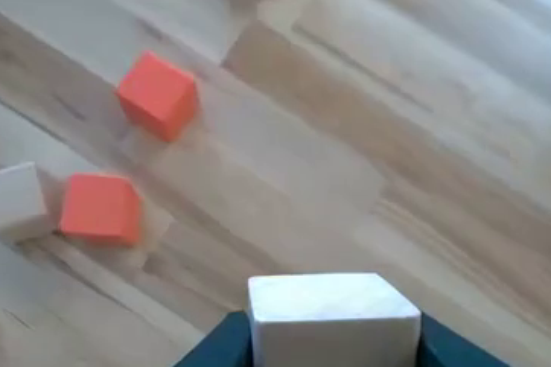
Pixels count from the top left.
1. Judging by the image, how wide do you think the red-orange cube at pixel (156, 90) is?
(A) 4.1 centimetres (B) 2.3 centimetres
(A)
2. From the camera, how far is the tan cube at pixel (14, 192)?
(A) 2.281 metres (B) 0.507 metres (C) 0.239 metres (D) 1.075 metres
(C)
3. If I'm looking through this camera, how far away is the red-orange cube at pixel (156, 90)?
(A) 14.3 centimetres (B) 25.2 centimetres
(B)
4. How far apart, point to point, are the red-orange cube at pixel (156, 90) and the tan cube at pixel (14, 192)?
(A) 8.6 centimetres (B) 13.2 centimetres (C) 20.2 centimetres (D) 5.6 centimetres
(A)
